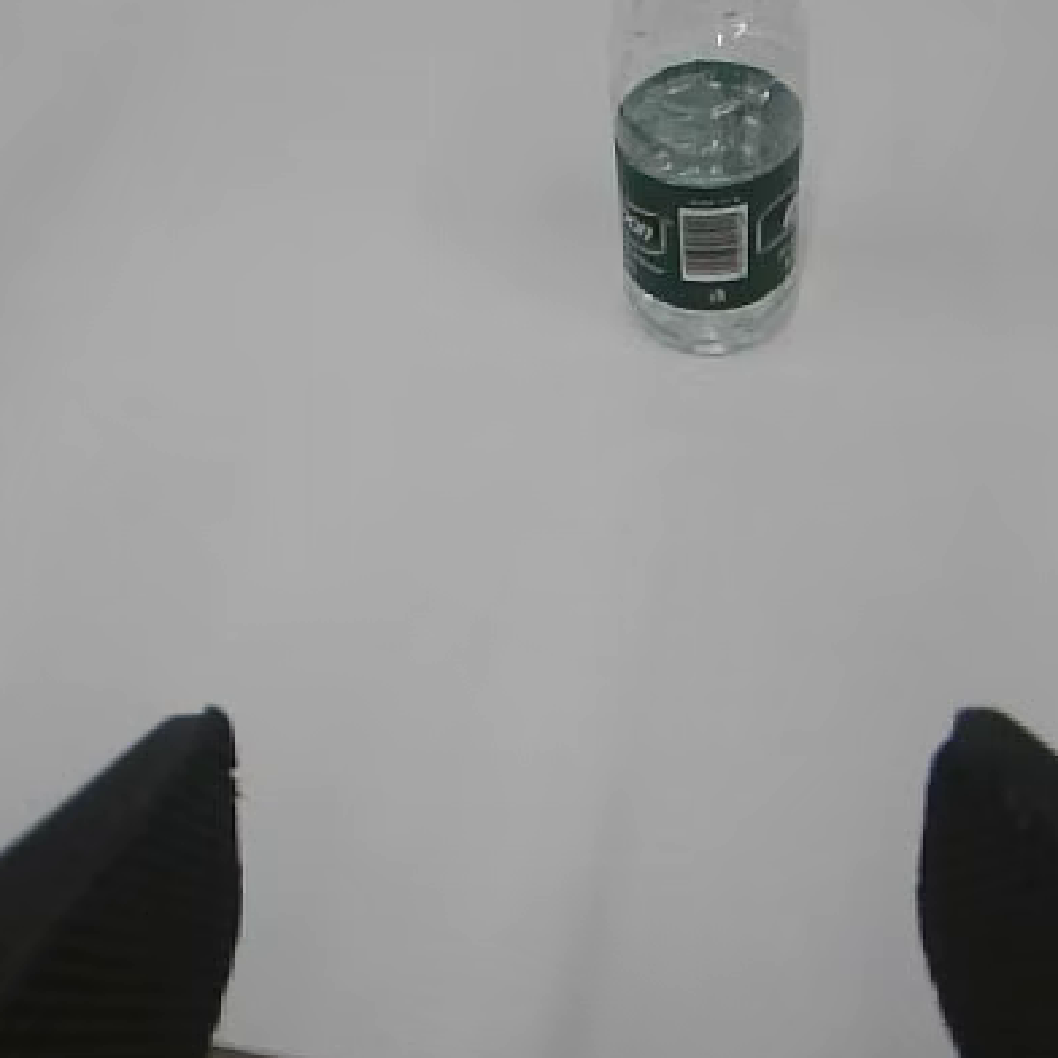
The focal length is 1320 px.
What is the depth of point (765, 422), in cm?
43.8
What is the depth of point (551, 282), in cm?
48.7
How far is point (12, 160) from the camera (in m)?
0.56
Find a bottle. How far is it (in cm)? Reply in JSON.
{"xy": [708, 39], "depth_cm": 36.8}
